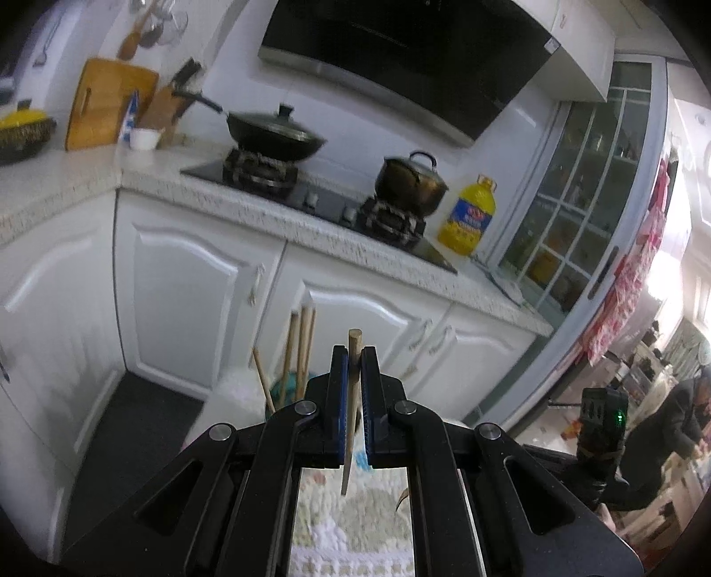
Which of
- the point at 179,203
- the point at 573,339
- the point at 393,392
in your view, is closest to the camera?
the point at 393,392

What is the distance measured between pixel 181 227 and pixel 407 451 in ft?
2.01

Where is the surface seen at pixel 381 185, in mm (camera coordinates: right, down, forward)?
(91, -317, 781)

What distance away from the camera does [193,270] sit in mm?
559

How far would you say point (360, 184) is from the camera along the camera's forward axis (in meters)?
1.05

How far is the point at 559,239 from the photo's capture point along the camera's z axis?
85.6 cm

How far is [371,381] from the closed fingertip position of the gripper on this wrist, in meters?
0.04

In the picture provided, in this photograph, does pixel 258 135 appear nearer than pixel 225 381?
No

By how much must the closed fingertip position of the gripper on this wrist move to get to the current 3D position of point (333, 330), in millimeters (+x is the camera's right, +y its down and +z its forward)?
(-46, 66, 554)

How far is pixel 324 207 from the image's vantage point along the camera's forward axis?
2.221 feet

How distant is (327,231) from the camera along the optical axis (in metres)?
0.54

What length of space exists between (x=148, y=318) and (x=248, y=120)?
1.972ft

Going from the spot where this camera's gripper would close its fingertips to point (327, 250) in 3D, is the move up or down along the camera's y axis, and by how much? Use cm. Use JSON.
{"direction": "up", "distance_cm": 11.5}

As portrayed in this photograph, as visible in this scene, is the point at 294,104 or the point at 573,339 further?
the point at 294,104

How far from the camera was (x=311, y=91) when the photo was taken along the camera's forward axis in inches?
32.74

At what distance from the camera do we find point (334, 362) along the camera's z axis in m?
0.10

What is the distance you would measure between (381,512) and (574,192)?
1.25m

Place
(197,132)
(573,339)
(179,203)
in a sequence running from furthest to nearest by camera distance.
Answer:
(197,132) > (573,339) > (179,203)

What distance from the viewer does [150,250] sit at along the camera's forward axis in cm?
51.8

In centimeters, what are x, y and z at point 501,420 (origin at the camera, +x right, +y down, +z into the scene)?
(58.6, 50.8, 86.8)

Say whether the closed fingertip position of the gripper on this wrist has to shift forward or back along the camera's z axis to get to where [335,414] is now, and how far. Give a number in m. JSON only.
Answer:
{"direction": "back", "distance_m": 0.053}

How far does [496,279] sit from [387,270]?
1.701 ft

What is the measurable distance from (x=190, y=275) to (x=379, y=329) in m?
0.49

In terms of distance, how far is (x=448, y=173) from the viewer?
1049 mm

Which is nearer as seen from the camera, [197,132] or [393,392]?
[393,392]

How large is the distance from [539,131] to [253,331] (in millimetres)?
1493

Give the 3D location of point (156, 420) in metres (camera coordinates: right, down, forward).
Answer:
(-0.636, 0.423, 0.653)
